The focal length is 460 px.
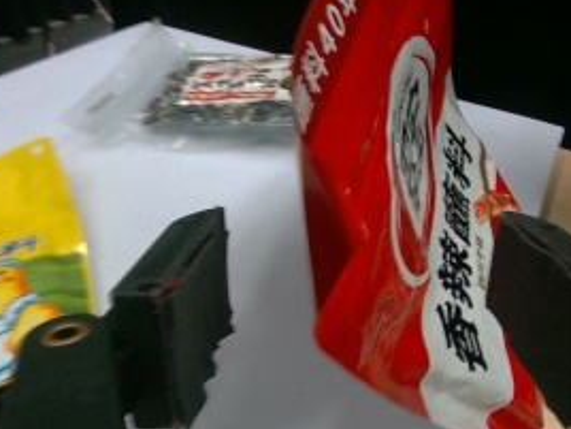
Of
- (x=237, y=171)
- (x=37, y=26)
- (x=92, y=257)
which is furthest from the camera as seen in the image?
(x=37, y=26)

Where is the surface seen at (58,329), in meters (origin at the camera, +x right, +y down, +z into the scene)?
(-0.034, 0.017, 0.071)

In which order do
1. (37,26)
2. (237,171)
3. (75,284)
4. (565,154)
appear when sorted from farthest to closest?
(37,26) → (565,154) → (237,171) → (75,284)

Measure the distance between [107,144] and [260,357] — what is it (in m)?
0.234

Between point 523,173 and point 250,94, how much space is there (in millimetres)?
230

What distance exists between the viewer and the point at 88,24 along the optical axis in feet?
7.617

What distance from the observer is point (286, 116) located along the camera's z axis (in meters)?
0.362

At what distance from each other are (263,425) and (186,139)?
0.244 meters

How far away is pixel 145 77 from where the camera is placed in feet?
1.439

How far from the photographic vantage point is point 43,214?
0.294 meters

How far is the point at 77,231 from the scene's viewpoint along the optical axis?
0.282 metres

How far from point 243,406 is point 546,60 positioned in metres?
0.854

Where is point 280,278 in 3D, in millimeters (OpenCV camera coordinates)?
(-3, 37, 270)

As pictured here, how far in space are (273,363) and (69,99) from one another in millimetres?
336

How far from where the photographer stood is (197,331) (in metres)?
0.083

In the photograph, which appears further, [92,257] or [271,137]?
[271,137]

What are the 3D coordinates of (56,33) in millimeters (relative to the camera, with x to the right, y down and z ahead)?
(-1062, -843, 2250)

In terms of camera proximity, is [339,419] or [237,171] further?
[237,171]

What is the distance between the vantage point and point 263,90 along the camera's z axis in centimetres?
39.3

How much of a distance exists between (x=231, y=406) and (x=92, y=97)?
295 millimetres

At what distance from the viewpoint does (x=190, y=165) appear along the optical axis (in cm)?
35.8

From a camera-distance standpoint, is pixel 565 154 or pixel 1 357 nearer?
pixel 1 357

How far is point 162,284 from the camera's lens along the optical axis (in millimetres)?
74
